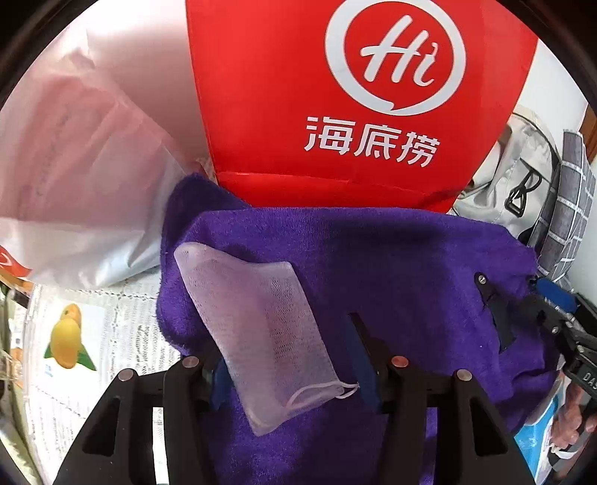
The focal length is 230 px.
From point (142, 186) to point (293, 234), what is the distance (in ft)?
0.371

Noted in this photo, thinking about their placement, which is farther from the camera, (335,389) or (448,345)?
(448,345)

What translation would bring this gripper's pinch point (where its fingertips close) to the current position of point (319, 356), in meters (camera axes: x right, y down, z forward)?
(0.017, 0.030, 0.012)

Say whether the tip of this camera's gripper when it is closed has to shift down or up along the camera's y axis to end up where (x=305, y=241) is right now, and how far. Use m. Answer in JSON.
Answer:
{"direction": "up", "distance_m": 0.048}

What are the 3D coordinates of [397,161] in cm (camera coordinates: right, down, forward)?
(7.4, -7.0, 14.3)

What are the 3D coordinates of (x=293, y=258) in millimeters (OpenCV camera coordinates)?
(-1, 0, 171)

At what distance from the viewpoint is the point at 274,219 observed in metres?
0.161

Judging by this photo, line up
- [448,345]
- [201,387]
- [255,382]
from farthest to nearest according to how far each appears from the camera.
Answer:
[448,345] > [255,382] > [201,387]

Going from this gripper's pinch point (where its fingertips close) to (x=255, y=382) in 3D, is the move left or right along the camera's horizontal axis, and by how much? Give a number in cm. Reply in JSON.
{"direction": "left", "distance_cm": 1.9}

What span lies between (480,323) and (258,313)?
0.206 metres

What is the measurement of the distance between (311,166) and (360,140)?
0.040 m

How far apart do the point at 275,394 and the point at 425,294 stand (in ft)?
0.483

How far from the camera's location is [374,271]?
180mm

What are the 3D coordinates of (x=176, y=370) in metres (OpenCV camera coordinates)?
(-0.044, 0.041, 0.070)

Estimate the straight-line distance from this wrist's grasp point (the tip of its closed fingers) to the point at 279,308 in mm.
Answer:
23

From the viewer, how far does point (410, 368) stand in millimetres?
72

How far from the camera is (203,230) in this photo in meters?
0.151

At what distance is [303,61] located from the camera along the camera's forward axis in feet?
0.280

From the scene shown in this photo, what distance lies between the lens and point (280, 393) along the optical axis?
113mm

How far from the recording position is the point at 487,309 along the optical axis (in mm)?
170

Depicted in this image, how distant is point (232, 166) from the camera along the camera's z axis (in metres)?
0.153

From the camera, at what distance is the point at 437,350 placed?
15.1cm

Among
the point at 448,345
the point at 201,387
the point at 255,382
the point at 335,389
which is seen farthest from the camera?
the point at 448,345

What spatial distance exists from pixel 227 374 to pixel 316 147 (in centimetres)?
13.9

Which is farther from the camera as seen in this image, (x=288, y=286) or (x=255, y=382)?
(x=288, y=286)

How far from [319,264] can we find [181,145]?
0.479 feet

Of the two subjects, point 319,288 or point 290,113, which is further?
point 319,288
